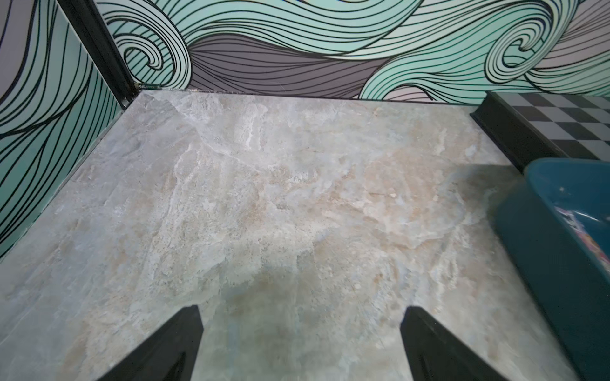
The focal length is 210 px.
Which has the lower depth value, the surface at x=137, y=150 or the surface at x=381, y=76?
surface at x=137, y=150
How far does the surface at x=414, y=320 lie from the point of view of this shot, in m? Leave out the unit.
0.087
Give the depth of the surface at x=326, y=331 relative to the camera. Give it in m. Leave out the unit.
0.178
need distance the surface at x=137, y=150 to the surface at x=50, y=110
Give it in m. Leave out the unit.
0.091
